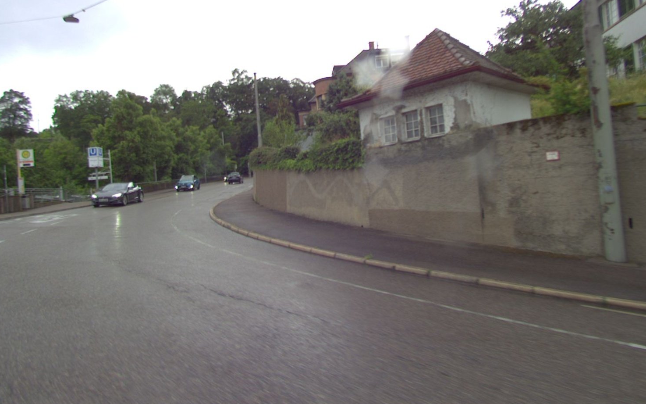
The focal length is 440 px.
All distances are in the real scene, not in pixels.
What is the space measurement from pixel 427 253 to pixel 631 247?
384 cm

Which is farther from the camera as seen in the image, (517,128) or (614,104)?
(517,128)

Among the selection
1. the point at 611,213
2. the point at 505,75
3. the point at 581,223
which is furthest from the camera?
the point at 505,75

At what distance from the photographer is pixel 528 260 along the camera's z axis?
30.3 ft

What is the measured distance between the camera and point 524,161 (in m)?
10.3

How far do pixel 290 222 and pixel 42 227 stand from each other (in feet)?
30.6

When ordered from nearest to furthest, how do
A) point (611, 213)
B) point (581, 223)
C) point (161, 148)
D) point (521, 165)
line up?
point (611, 213)
point (581, 223)
point (521, 165)
point (161, 148)

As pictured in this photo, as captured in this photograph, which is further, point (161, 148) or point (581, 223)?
point (161, 148)

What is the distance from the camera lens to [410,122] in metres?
12.3

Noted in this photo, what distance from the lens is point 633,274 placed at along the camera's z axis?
8185 millimetres

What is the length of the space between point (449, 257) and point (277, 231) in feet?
18.5

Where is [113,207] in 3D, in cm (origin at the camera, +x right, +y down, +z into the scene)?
(-1324, 34, 2685)

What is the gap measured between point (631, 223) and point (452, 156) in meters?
3.83

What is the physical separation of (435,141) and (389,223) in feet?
8.73

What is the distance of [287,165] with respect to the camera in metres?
17.2

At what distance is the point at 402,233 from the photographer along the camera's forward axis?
12451 mm

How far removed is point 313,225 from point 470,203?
529 cm

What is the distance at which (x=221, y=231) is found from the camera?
14.5 meters

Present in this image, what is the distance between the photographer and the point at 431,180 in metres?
11.7

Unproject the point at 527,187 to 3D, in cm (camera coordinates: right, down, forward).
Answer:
(463, -32, 1029)

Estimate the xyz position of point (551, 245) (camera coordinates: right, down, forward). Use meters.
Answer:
(4.98, 0.91, 10.00)

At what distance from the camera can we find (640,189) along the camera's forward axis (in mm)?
9103

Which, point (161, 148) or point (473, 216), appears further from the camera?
point (161, 148)
